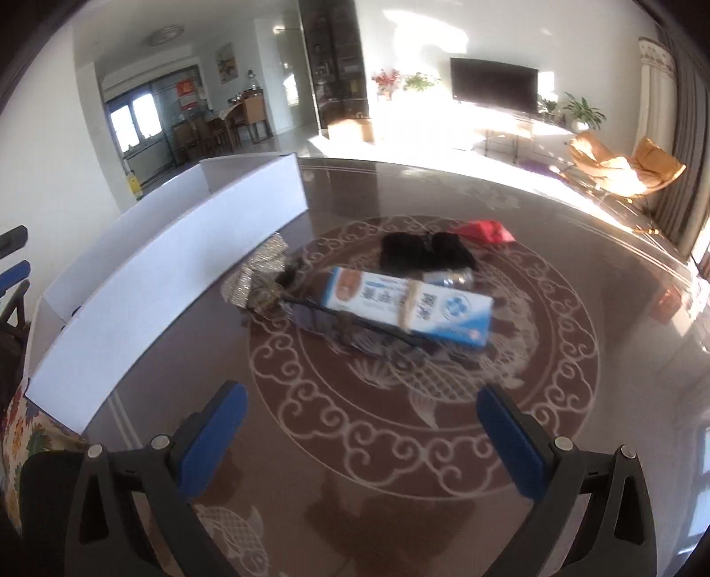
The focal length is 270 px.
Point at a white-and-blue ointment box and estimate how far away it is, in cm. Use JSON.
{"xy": [444, 313], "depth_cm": 19.3}
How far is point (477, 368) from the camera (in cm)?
19.0
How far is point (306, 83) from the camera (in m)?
3.22
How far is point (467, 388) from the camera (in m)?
0.18
